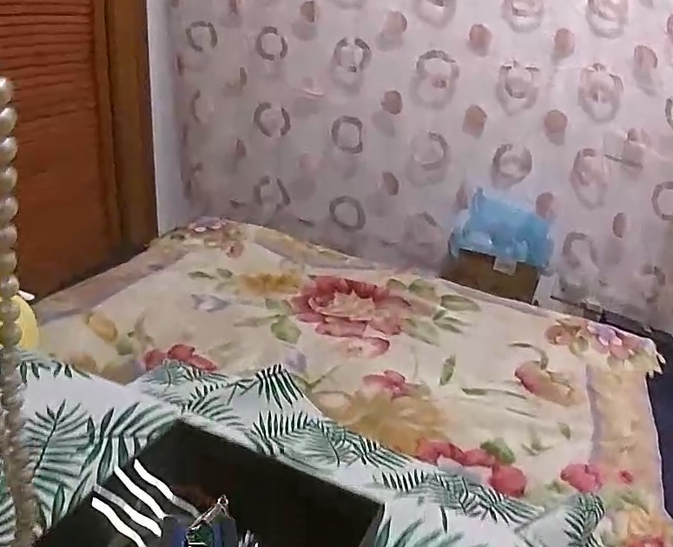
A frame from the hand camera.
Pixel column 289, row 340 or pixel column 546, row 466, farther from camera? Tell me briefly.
I think pixel column 289, row 340.

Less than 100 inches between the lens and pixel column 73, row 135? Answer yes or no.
Yes

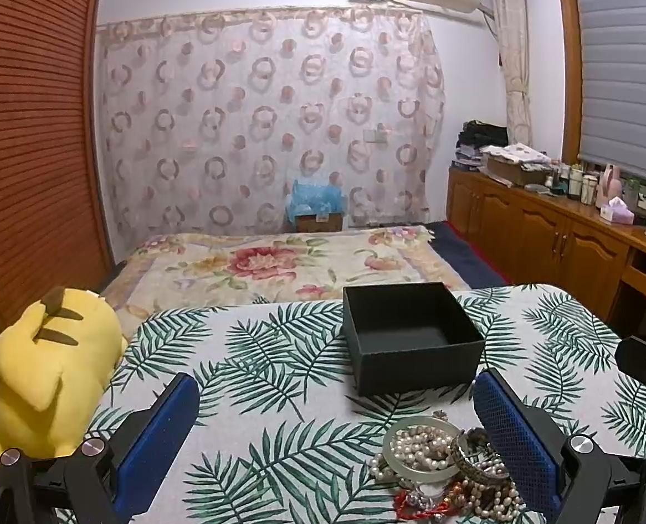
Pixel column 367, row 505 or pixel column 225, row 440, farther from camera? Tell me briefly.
I think pixel column 225, row 440.

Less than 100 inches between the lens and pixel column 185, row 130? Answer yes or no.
Yes

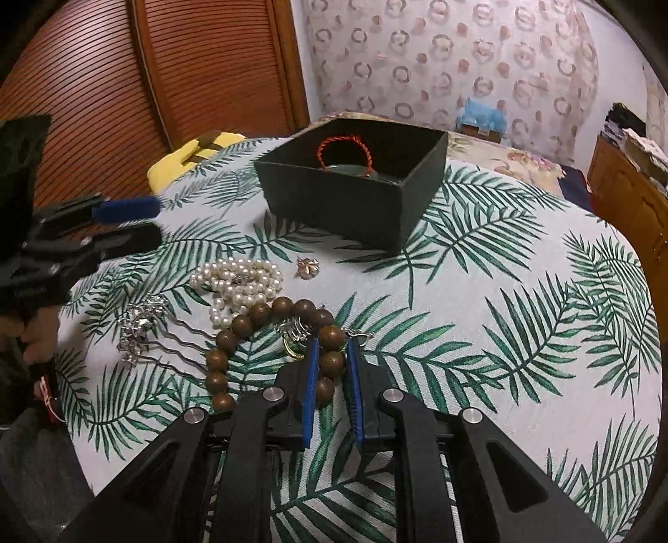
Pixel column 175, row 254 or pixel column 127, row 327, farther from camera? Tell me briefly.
I think pixel column 175, row 254.

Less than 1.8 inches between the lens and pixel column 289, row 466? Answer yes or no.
No

